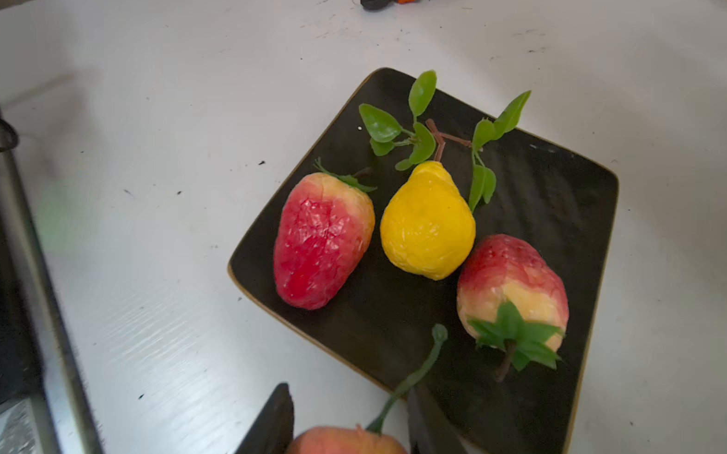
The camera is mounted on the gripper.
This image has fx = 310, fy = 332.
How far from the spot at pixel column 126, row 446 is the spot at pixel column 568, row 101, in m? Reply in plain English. Going straight from the spot at pixel column 568, row 101 to the spot at pixel column 126, row 446 covers 0.400 m.
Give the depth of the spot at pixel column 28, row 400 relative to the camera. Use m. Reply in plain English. The camera is separated from the spot at pixel column 28, row 400 by 0.162 m.
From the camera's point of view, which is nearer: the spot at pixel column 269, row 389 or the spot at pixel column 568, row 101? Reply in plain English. Out of the spot at pixel column 269, row 389 and the spot at pixel column 568, row 101, closest to the camera is the spot at pixel column 269, row 389.
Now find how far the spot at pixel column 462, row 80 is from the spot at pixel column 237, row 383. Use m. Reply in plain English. In the real scene, the spot at pixel column 237, row 383 and the spot at pixel column 462, row 80 are separated by 0.290 m, point to point.
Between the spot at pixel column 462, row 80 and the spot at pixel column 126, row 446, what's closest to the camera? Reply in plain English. Measured from the camera, the closer of the spot at pixel column 462, row 80 and the spot at pixel column 126, row 446 is the spot at pixel column 126, row 446.
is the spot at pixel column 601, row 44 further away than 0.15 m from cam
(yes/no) Yes
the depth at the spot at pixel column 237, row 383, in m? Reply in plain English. The image puts the spot at pixel column 237, row 383 at a depth of 0.177 m.
